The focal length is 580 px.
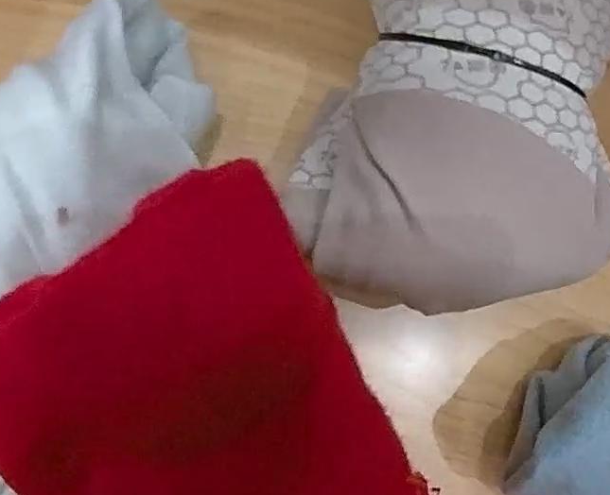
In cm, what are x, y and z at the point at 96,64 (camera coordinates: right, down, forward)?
(-3.5, -3.3, 9.4)

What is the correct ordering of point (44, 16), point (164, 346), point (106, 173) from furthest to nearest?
point (44, 16) → point (106, 173) → point (164, 346)

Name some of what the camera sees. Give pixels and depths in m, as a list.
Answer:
- pale blue garment (2, 245): 0.086 m
- red folded underwear (200, 434): 0.071 m

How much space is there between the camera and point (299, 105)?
5.37 inches

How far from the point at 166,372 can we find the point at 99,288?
0.01 m

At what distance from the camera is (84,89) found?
0.09m

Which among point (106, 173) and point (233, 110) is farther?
point (233, 110)

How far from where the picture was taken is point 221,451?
72 mm

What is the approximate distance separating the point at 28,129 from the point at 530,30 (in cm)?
8.9

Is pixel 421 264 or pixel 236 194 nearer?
pixel 236 194

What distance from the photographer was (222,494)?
0.07m

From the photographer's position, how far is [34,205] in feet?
0.29

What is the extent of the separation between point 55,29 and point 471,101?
10.1 cm

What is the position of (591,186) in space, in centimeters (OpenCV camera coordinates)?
(5.5, -1.4, 10.3)

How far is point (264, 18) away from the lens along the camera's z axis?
13.7 centimetres

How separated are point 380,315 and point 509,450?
0.164 ft

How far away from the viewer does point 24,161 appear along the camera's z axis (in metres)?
0.09

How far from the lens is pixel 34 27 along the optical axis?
13.0 cm
